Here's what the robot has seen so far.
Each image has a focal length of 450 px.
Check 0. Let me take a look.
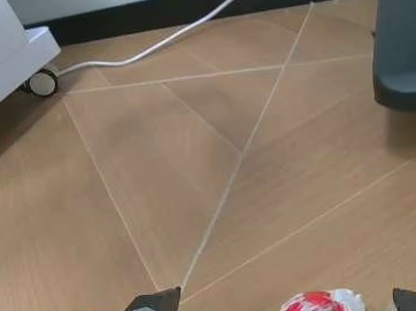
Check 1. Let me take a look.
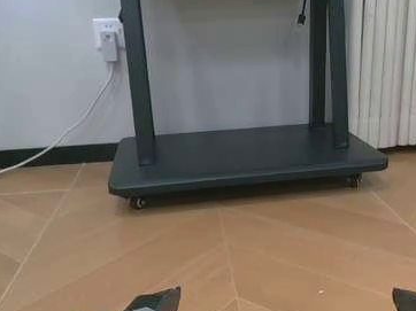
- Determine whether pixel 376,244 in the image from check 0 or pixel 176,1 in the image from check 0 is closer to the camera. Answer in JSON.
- {"result": "pixel 376,244 in the image from check 0"}
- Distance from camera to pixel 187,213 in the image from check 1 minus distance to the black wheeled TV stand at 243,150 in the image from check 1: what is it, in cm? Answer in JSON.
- {"result_cm": -16.7}
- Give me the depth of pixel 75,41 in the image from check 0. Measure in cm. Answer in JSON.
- {"result_cm": 103.6}
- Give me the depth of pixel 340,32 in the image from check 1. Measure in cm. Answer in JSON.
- {"result_cm": 117.6}
